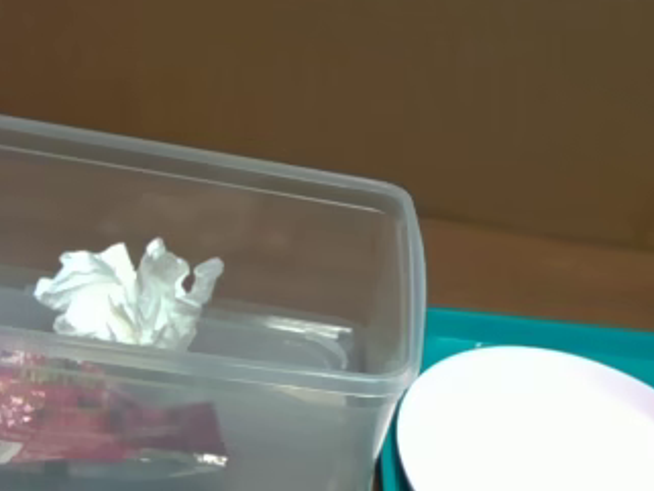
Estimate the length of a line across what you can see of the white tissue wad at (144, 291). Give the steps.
True size: about 8.7 cm
Endpoints: (43, 279), (209, 299)
Size in the image = sqrt((209 - 43)^2 + (299 - 279)^2) = 167 px
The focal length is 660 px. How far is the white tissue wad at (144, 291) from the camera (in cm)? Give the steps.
Distance = focal length * true size / size in the image = 660 * 8.7 / 167 = 34.4 cm
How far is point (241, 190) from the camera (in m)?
0.373
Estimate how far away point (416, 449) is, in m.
0.324
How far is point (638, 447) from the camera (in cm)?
37.4
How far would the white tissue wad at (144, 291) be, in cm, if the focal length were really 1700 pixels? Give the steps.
Distance = focal length * true size / size in the image = 1700 * 8.7 / 167 = 88.6 cm
